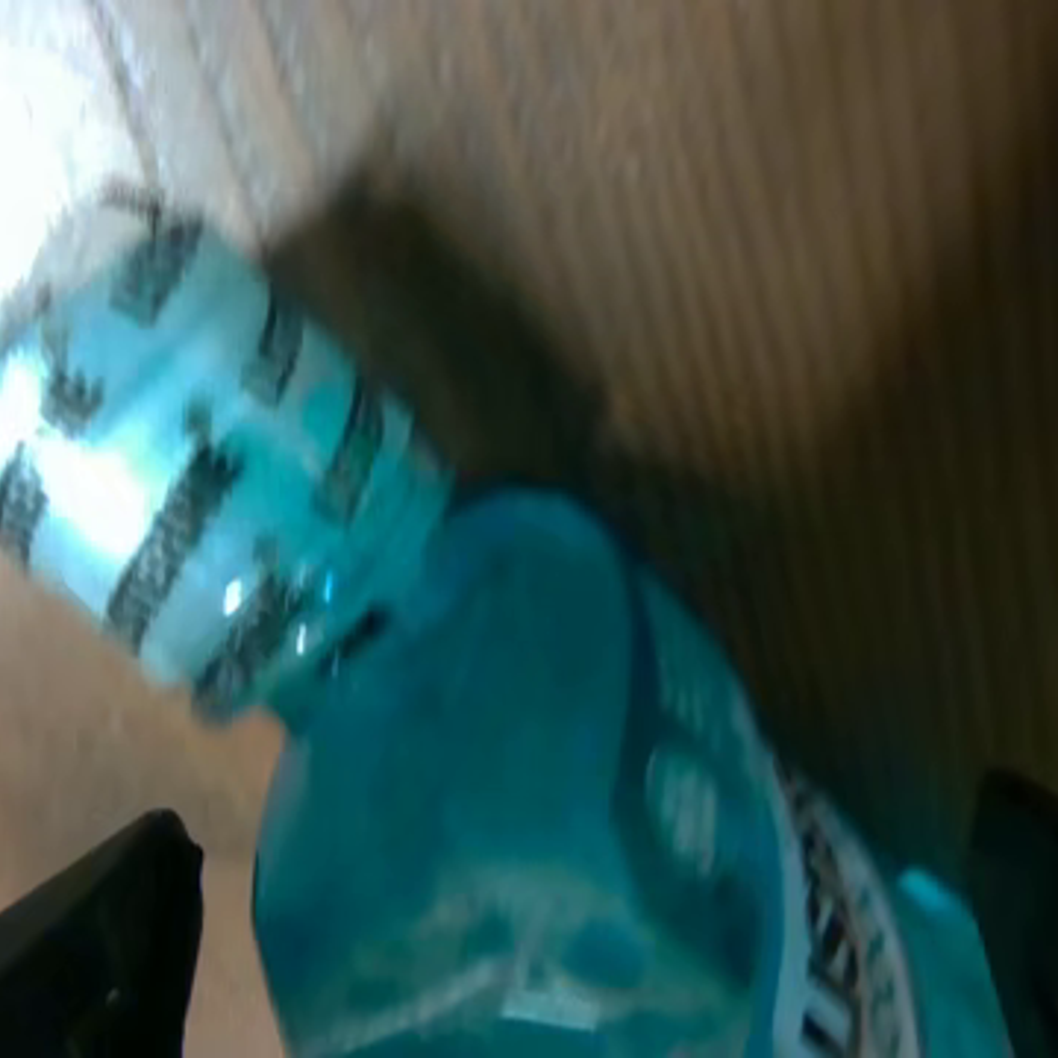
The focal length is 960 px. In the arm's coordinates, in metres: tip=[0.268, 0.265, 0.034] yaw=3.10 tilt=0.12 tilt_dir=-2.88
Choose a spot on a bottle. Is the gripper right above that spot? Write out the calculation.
Bottle: at (565, 883)
Where the gripper would land: (550, 874)
Offset right in the image ≈ -0.001 m
Offset up in the image ≈ 0.013 m
Image right, in the arm's axes = (cos(yaw), sin(yaw)) = (cos(3.10), sin(3.10)) = (-0.999, 0.042)
Image up, in the arm's axes = (-sin(yaw), cos(yaw)) = (-0.042, -0.999)
Move = offset right × image right + offset up × image up = -0.001 × (-0.999, 0.042) + 0.013 × (-0.042, -0.999) = (0.000, -0.013) m
Target = tip + move = (0.268, 0.265) + (0.000, -0.013) = (0.268, 0.252) m
Distance to move = √(0.000² + (-0.013)²) = 0.013 m
Lined up (within 0.02 m)? 0.013 < 0.02, so yes
